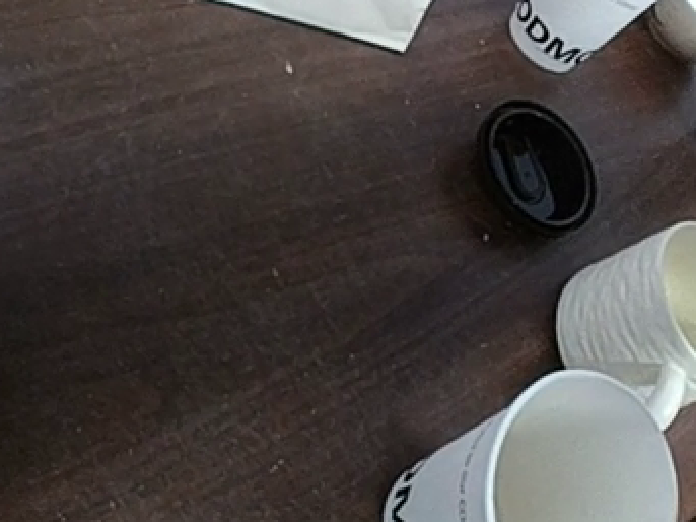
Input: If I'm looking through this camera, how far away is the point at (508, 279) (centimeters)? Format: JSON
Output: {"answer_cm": 39.0}
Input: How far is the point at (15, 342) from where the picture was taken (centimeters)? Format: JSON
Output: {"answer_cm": 27.4}
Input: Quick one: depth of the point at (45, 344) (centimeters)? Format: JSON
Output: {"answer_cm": 27.9}
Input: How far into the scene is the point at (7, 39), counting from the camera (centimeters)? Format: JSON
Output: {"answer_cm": 33.0}
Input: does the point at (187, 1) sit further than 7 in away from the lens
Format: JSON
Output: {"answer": true}
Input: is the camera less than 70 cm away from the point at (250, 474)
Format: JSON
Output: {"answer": true}
